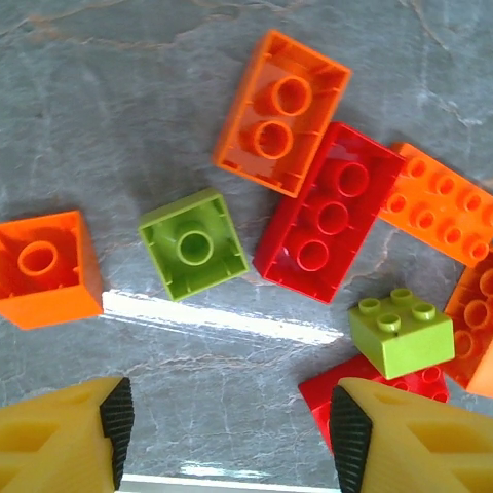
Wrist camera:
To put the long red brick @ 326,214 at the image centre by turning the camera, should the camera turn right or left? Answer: right
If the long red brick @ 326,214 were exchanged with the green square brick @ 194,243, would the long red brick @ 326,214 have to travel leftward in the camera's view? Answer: yes
